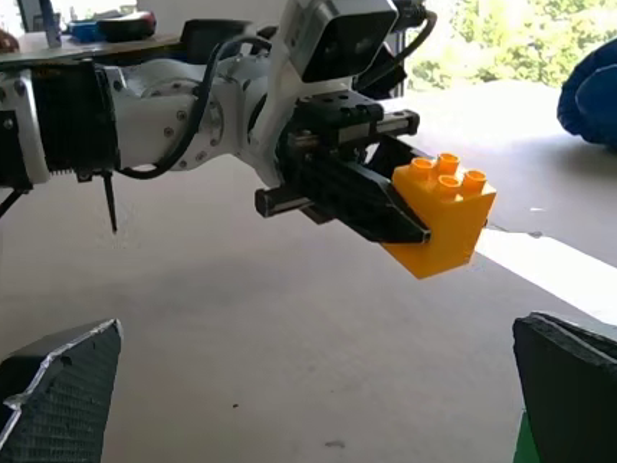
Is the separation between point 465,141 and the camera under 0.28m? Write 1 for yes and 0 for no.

0

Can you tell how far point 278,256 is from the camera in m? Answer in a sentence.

It's about 0.400m away.

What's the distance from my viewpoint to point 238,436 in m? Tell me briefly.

0.247m, roughly.

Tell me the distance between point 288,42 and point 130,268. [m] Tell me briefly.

About 0.199m.

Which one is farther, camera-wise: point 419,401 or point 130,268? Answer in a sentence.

Point 130,268 is deeper.

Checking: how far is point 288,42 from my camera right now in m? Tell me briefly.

About 0.288m from the camera.

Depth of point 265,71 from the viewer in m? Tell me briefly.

Looks like 0.335m.

